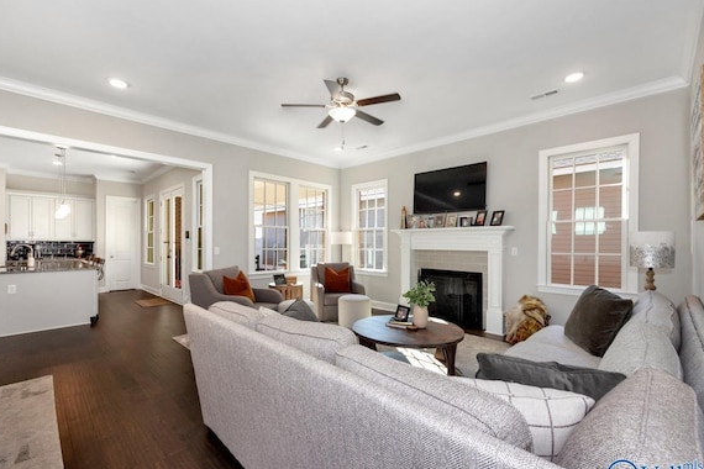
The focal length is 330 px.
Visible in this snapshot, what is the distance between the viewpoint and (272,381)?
4.15ft

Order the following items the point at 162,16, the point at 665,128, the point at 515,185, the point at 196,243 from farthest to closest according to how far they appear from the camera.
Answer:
the point at 196,243, the point at 515,185, the point at 665,128, the point at 162,16

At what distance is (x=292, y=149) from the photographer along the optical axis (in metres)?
5.70

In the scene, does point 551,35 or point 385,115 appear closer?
point 551,35

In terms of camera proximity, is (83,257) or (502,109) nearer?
(502,109)

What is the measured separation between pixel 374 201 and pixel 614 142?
3.52 metres

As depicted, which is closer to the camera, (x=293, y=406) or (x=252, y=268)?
(x=293, y=406)

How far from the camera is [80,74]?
3108 millimetres

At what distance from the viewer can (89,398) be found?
8.07 ft

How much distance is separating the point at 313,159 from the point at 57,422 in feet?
16.6

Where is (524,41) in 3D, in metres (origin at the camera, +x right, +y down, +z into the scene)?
(1.37, -1.54, 2.75)

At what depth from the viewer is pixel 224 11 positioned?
2.33 metres

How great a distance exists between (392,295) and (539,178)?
2.88m

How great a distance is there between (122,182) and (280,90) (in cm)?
618

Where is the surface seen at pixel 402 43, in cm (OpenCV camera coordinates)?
(40, -154, 274)

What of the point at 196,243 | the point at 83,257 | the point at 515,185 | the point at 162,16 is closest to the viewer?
the point at 162,16

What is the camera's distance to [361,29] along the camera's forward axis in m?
2.55

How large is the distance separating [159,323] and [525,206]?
5272 millimetres

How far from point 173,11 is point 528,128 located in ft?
13.4

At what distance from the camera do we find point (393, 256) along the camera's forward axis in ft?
19.4

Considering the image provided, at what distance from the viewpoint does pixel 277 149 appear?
18.4ft

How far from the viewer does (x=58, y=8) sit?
2252 mm

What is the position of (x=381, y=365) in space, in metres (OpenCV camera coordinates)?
(0.09, 0.42, 1.05)
